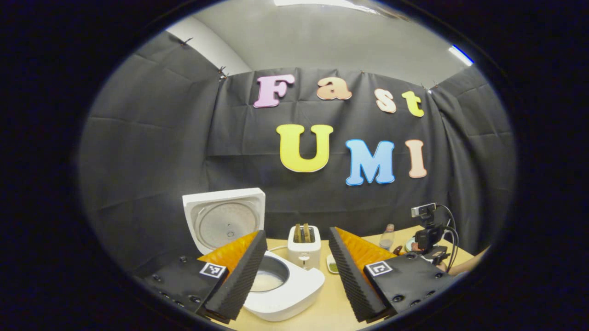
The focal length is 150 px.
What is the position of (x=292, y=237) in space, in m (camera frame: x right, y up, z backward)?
(-0.012, -0.350, -0.569)

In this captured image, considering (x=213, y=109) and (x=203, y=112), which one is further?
(x=213, y=109)

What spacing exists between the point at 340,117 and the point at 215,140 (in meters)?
0.876

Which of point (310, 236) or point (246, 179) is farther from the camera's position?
point (246, 179)

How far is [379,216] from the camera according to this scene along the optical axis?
0.833 metres

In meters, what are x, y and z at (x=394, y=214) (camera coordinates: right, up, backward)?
(0.699, -0.385, -0.814)

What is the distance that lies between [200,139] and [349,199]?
3.547 feet

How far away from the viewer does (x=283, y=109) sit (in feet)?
3.008

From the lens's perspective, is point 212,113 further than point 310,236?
Yes

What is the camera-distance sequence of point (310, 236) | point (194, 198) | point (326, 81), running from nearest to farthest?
point (194, 198)
point (310, 236)
point (326, 81)

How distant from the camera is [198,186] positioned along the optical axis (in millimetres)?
795

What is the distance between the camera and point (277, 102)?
920 mm

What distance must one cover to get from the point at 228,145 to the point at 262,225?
676mm

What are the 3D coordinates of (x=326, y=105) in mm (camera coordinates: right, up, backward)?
(212, 469, -898)

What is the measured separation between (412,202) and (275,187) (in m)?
1.009

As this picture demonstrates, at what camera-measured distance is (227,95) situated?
0.936 m

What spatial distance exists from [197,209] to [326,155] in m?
0.762

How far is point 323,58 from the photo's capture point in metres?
1.699

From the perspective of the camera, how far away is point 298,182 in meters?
0.890

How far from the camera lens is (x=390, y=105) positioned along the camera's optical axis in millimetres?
845

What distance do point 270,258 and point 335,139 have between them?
81.4 centimetres

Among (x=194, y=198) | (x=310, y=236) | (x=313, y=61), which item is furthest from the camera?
(x=313, y=61)

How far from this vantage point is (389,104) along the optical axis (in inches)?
33.27
